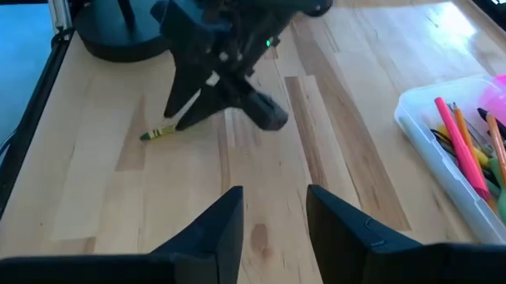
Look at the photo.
If this photo were mirrored side-to-side, on which side of centre would the yellow-green crayon be: left or right? Answer: right
From which side should air be blown at the yellow-green crayon to move it away from the photo's middle, right or left? Answer: right
